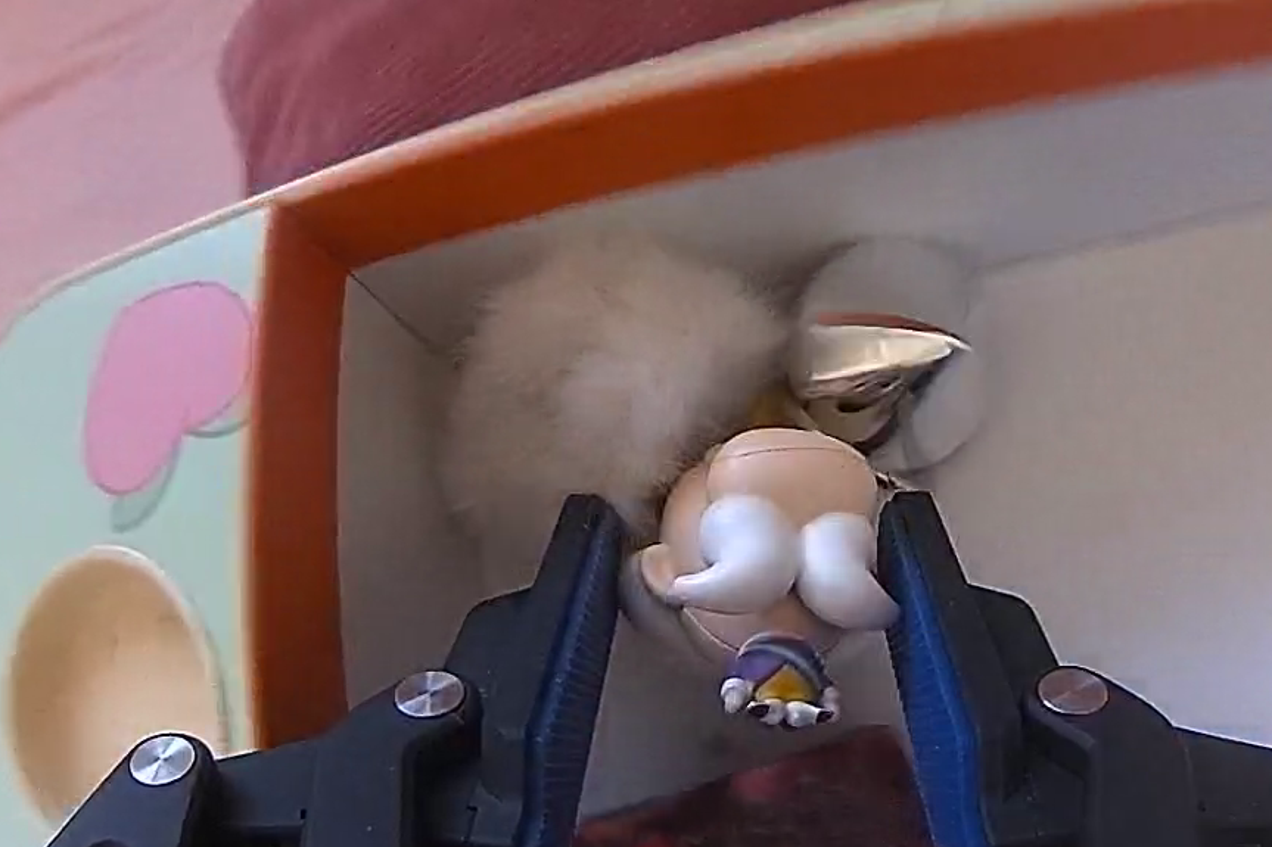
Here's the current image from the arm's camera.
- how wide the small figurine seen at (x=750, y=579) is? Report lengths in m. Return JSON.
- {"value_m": 0.029}
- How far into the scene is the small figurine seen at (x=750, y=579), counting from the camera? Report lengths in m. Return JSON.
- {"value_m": 0.098}
